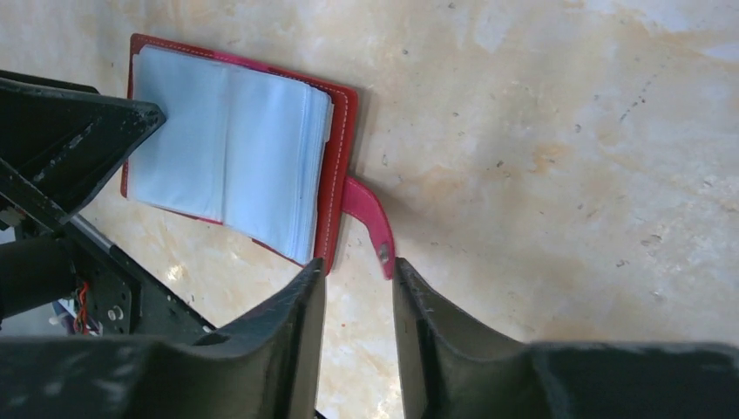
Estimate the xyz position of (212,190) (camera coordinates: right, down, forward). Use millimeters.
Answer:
(-95, -13, 227)

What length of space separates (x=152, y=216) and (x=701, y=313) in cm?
33.3

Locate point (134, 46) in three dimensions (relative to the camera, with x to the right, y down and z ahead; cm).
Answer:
(-14.8, -10.4, 23.5)

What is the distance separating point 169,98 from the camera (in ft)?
0.720

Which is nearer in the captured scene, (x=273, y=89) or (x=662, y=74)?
(x=662, y=74)

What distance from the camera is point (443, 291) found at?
18.7cm

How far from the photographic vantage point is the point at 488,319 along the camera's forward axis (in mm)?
178

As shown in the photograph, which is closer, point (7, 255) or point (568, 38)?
point (568, 38)

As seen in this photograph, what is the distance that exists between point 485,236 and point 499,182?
0.082ft

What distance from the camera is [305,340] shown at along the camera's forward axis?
0.088 meters

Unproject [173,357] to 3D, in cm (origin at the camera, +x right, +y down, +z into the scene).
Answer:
(-1.9, 1.4, 3.5)

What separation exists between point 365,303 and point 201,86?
15.3cm

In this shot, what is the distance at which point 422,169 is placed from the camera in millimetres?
177

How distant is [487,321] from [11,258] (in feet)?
1.245

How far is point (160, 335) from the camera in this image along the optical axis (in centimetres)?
32.3

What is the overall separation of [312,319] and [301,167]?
0.106 m

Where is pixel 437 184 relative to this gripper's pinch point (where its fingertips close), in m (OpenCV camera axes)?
(0.035, -0.033, 0.026)

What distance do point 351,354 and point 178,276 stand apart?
0.160 metres

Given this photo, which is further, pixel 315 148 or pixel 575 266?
pixel 315 148

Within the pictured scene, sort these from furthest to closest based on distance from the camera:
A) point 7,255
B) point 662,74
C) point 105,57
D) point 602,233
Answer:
1. point 7,255
2. point 105,57
3. point 602,233
4. point 662,74

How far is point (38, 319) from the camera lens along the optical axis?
433 millimetres

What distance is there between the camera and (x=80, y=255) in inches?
13.44

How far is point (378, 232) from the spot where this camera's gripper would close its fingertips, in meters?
0.039

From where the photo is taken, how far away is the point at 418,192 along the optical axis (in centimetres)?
18.0

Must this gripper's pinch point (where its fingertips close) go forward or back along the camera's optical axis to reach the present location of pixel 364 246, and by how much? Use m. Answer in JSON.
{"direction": "forward", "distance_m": 0.053}

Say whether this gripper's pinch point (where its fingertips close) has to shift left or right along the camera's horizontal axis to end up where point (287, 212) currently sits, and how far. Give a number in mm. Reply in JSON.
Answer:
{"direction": "left", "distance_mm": 40}

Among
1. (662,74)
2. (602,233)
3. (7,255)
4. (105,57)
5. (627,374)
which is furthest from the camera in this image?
(7,255)
